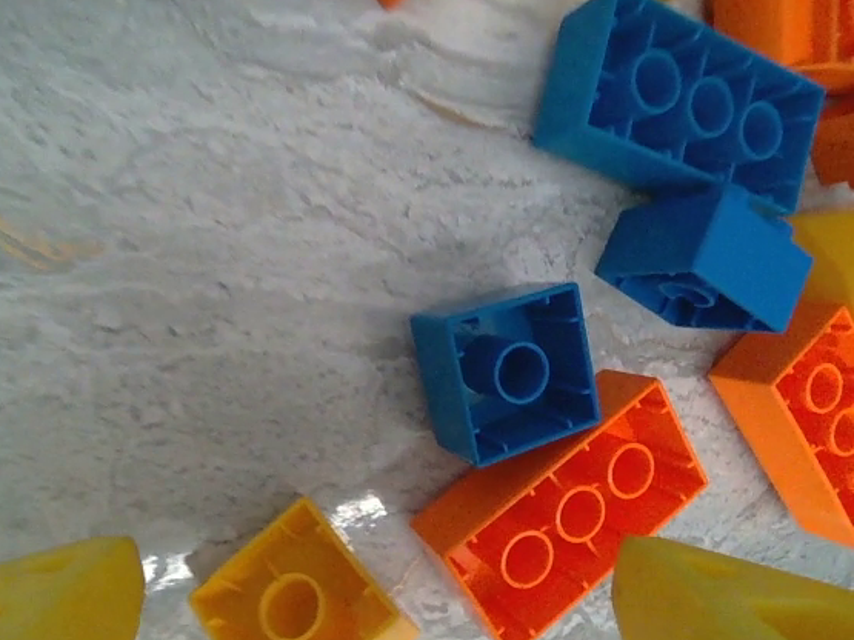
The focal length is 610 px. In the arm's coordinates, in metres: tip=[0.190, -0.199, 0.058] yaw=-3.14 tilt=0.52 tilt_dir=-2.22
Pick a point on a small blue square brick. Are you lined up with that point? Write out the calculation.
Small blue square brick: pixel (508, 371)
Going straight down, the gripper lands at: (320, 502)
Gap right in the image ~ 0.041 m
Gap up in the image ~ 0.027 m
Image right, in the arm's axes = (cos(yaw), sin(yaw)) = (cos(-3.14), sin(-3.14)) = (-1.000, -0.002)
Image up, in the arm's axes = (-sin(yaw), cos(yaw)) = (0.002, -1.000)
Move = gap right * image right + gap up * image up = 0.041 * (-1.000, -0.002) + 0.027 * (0.002, -1.000) = (-0.041, -0.027) m
Goal = tip + move = (0.190, -0.199) + (-0.041, -0.027) = (0.149, -0.226) m
Distance to move = sqrt((-0.041)**2 + (-0.027)**2) = 0.049 m
Lined up (within 0.02 m)? 0.049 >= 0.02, so no
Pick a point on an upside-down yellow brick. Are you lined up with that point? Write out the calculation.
Upside-down yellow brick: pixel (300, 613)
Going straight down, the gripper lands at: (320, 502)
Gap right in the image ~ -0.005 m
Gap up in the image ~ -0.021 m
Image right, in the arm's axes = (cos(yaw), sin(yaw)) = (cos(-3.14), sin(-3.14)) = (-1.000, -0.002)
Image up, in the arm's axes = (-sin(yaw), cos(yaw)) = (0.002, -1.000)
Move = gap right * image right + gap up * image up = -0.005 * (-1.000, -0.002) + (-0.021) * (0.002, -1.000) = (0.005, 0.021) m
Goal = tip + move = (0.190, -0.199) + (0.005, 0.021) = (0.195, -0.178) m
Distance to move = sqrt(0.005**2 + 0.021**2) = 0.022 m
Lined up (within 0.02 m)? 0.022 >= 0.02, so no
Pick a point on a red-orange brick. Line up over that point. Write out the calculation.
Red-orange brick: pixel (562, 513)
Going straight down, the gripper lands at: (320, 502)
Gap right in the image ~ 0.056 m
Gap up in the image ~ -0.007 m
Image right, in the arm's axes = (cos(yaw), sin(yaw)) = (cos(-3.14), sin(-3.14)) = (-1.000, -0.002)
Image up, in the arm's axes = (-sin(yaw), cos(yaw)) = (0.002, -1.000)
Move = gap right * image right + gap up * image up = 0.056 * (-1.000, -0.002) + (-0.007) * (0.002, -1.000) = (-0.056, 0.007) m
Goal = tip + move = (0.190, -0.199) + (-0.056, 0.007) = (0.134, -0.192) m
Distance to move = sqrt((-0.056)**2 + 0.007**2) = 0.056 m
Already lined up (within 0.02 m)? 0.056 >= 0.02, so no
